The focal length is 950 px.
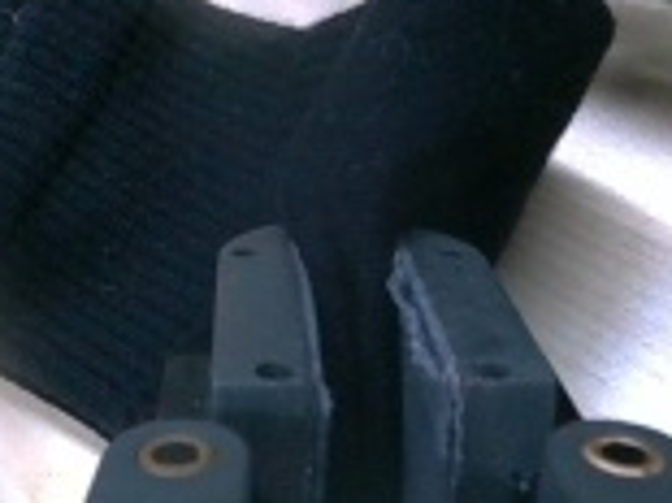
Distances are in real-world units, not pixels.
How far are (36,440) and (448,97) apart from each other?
0.343 feet

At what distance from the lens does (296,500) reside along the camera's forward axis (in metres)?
0.073

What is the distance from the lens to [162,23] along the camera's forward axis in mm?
166

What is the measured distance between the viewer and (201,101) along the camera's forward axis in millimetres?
156

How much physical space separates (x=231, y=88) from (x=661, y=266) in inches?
2.80

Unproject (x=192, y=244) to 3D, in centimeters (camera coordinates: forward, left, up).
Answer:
(14.4, 2.2, 0.1)

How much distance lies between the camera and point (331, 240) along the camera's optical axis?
9.8 centimetres

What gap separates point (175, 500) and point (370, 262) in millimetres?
42

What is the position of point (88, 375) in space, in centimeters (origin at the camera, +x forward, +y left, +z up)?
(15.1, 4.0, -2.0)

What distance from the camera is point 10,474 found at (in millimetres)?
165

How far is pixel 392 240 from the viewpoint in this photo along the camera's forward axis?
3.86 inches

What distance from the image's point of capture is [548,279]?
14.7cm

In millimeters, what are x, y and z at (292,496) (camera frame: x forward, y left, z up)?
(73, 3, -19)

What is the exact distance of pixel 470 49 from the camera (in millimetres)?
104

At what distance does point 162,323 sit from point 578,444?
8.5 cm

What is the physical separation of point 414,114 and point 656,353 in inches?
2.25

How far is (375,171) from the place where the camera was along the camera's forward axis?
10.0 cm

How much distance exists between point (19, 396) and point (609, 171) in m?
0.111
